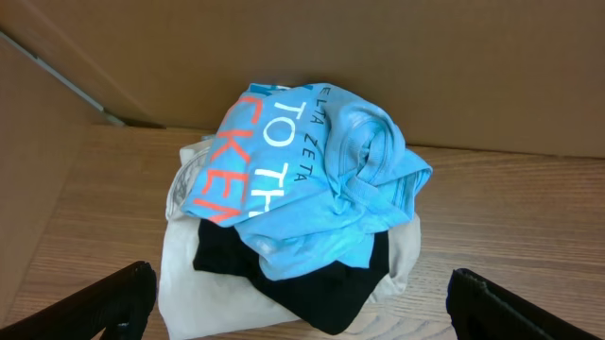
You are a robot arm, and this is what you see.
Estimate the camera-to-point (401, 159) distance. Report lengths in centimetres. 31
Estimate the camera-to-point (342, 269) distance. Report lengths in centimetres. 31
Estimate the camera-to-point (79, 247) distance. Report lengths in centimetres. 46
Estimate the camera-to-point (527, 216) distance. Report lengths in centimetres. 44
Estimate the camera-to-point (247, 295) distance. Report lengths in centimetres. 34
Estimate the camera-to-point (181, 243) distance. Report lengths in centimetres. 36
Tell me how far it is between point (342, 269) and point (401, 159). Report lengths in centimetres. 13
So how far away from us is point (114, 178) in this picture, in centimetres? 50
